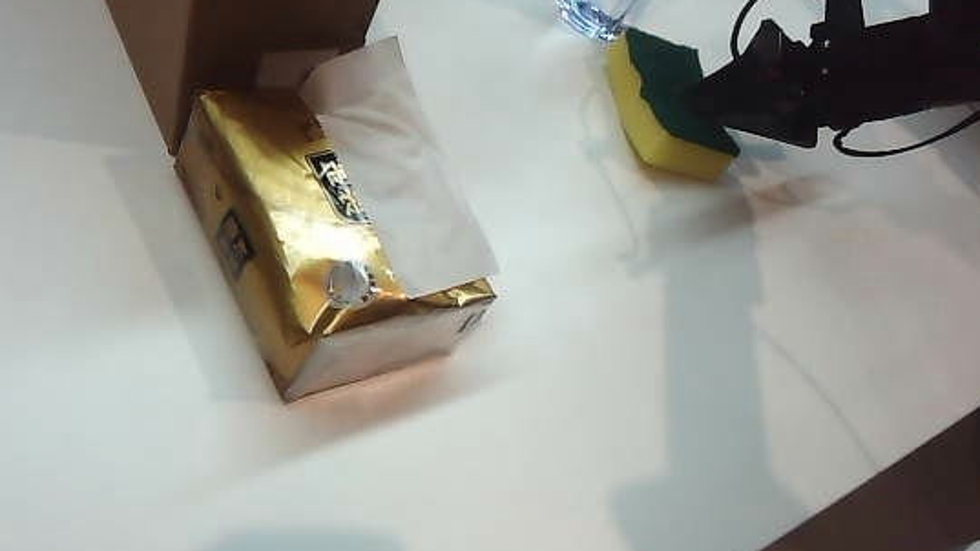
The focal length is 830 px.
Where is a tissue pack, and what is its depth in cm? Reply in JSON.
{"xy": [334, 322], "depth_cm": 34.4}
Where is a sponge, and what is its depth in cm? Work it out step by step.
Pixel: (650, 68)
Edges: (634, 30), (698, 177)
Size in pixels = sqrt((698 - 634)^2 + (177 - 30)^2) = 160 px
True size: about 11.3 cm
Depth = focal length * true size / size in pixels = 830 * 11.3 / 160 = 58.6 cm
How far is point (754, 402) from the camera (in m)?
0.51
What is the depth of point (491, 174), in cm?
50.7
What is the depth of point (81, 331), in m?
0.36
